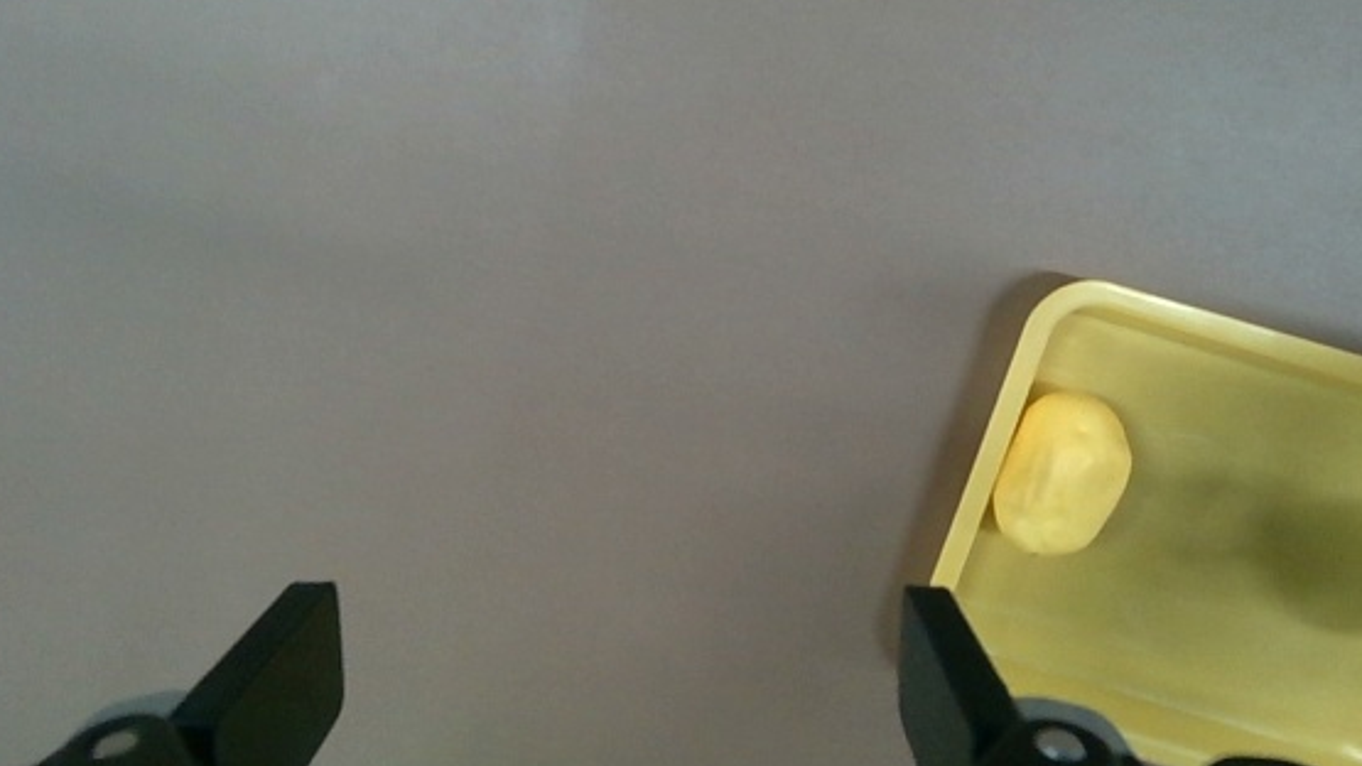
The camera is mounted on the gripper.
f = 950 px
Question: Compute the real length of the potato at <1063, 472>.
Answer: 9.1 centimeters

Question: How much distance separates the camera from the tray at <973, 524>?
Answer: 54.3 centimeters

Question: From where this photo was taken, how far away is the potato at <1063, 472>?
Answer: 50.9 centimeters

